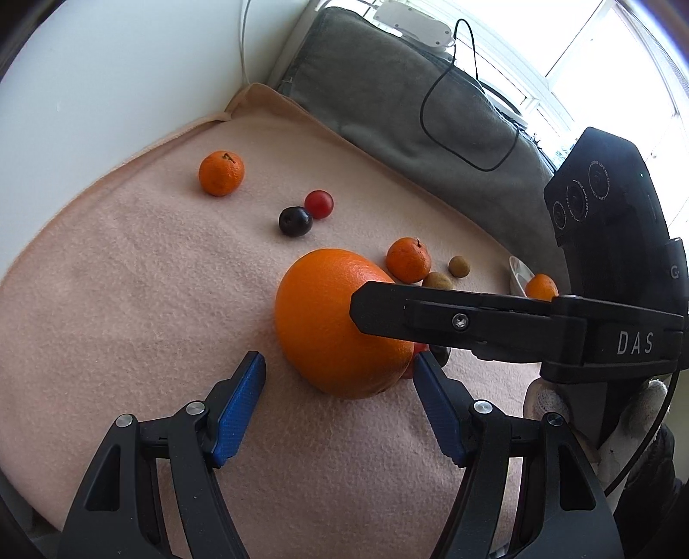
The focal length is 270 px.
**Order the spot at pixel column 473, row 336 and the spot at pixel column 268, row 195 by distance to the camera: which is closest? Answer in a sentence.**
The spot at pixel column 473, row 336 and the spot at pixel column 268, row 195 differ in depth, and the closer of them is the spot at pixel column 473, row 336.

**Depth estimate for the spot at pixel column 412, row 235, please. Roughly is fine. Answer in a sentence.**
The range from the camera to the spot at pixel column 412, row 235 is 287mm.

**How far does the camera sit from the spot at pixel column 538, row 412? Roughly is fine. Answer in a sentence.**
Measured from the camera, the spot at pixel column 538, row 412 is 88mm away.

**what is distance of the spot at pixel column 200, row 231 to the camera
Roughly is fine. Answer in a sentence.**
From the lens, the spot at pixel column 200, row 231 is about 150mm away.

**the depth at the spot at pixel column 191, row 134? Roughly is fine. Answer in a sentence.**
The spot at pixel column 191, row 134 appears at a camera distance of 202mm.

**depth from camera for the spot at pixel column 127, row 234
Roughly is fine. Answer in a sentence.**
The camera sees the spot at pixel column 127, row 234 at a depth of 119mm.

